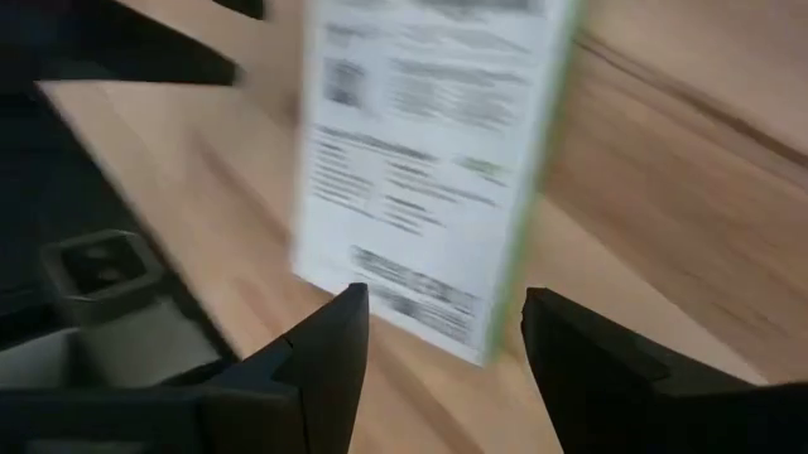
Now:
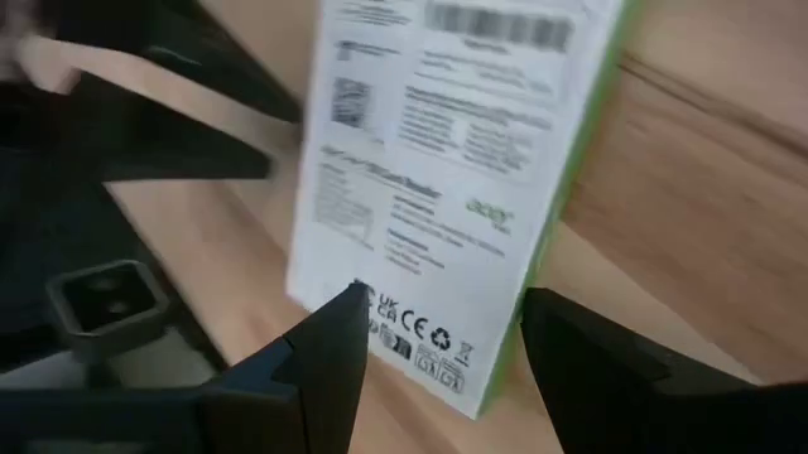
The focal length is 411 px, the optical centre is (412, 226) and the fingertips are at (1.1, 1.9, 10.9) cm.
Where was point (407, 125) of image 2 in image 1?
[398, 96]
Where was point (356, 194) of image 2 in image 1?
[355, 168]
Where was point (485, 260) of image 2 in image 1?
[480, 212]
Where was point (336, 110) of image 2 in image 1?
[331, 91]
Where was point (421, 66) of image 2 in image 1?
[405, 40]
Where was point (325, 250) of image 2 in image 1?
[328, 223]
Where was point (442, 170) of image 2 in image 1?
[434, 135]
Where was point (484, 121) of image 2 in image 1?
[470, 84]
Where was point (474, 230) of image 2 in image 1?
[467, 185]
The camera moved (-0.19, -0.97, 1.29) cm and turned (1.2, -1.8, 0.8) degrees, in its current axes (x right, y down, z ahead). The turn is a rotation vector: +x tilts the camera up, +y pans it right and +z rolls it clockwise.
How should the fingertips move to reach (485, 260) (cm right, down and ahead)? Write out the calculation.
Match in image 1: (480, 212)
Lens distortion: small
Corrected for the turn = (480, 212) rotated by (-1.2, 1.8, -0.8) degrees = (493, 220)
Parallax in y = 220 − 260 = -40 px
Pixels from centre = 220 − 226 = -6 px
Depth = (focal length × move down − pixels from centre × move ahead) / parallax = (411 × (-0.97) − (-6) × 1.29) / (-40) = (-398.67 − (-7.74)) / (-40) = -390.93 / (-40) = 9.8 cm
Right of the camera = (x − centre x) × depth / focal length = (485 − 412) × 9.8 / 411 = 1.7 cm
Down from the camera = (y − centre y) × depth / focal length = (260 − 226) × 9.8 / 411 = 0.8 cm
From the fingertips = (right, down, depth) − fingertips = (1.7, 0.8, 9.8) − (1.1, 1.9, 10.9) = (0.6, -1.1, -1.1) cm
Between the fingers? maybe
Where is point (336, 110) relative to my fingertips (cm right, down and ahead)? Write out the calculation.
Match in image 1: (331, 91)
Lens distortion: small
Corrected for the turn = (331, 91) rotated by (-1.2, 1.8, -0.8) degrees = (343, 102)
Parallax in y = 102 − 110 = -8 px, too small to triangulate
Estimated depth ≈ 12.6 cm
Right of the camera = (x − centre x) × depth / focal length = (336 − 412) × 12.6 / 411 = -2.3 cm
Down from the camera = (y − centre y) × depth / focal length = (110 − 226) × 12.6 / 411 = -3.6 cm
From the fingertips = (right, down, depth) − fingertips = (-2.3, -3.6, 12.6) − (1.1, 1.9, 10.9) = (-3.4, -5.5, 1.7) cm
Between the fingers? no
